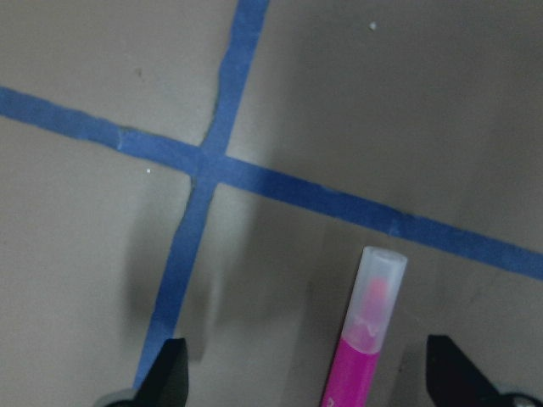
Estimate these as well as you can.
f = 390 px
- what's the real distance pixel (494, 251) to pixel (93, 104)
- 0.16 m
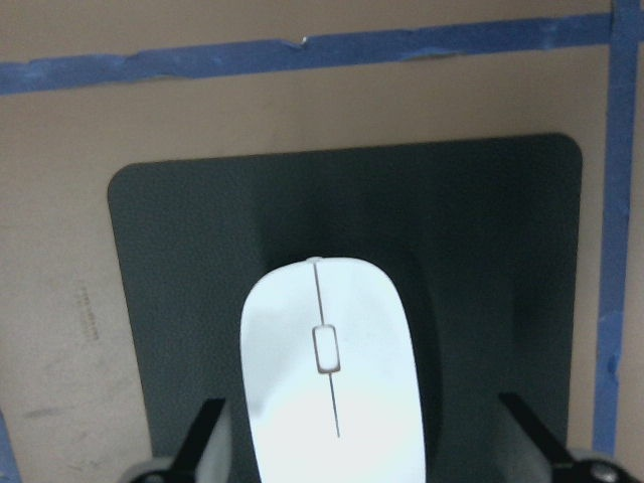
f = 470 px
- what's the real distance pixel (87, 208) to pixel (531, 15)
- 0.16 m
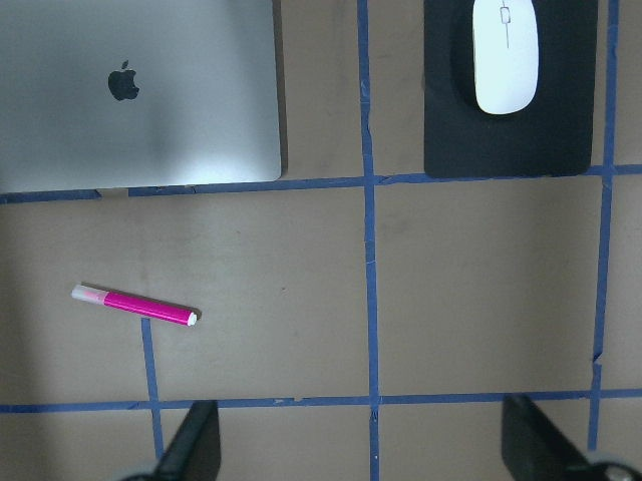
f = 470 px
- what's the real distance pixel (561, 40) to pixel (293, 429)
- 0.49 m
